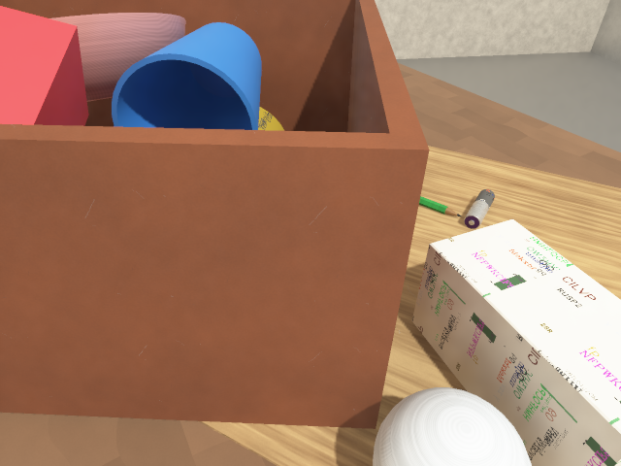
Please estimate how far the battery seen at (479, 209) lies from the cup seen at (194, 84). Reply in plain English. From the battery seen at (479, 209) to the cup seen at (194, 84) it is 10.2 inches.
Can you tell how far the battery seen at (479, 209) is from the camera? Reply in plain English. In this image, the depth of the battery seen at (479, 209) is roughly 15.1 inches.
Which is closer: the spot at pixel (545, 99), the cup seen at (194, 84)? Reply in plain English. Looking at the spot at pixel (545, 99) and the cup seen at (194, 84), the camera sits closer to the cup seen at (194, 84).
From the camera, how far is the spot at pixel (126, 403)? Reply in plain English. The estimated depth of the spot at pixel (126, 403) from the camera is 9.3 inches.
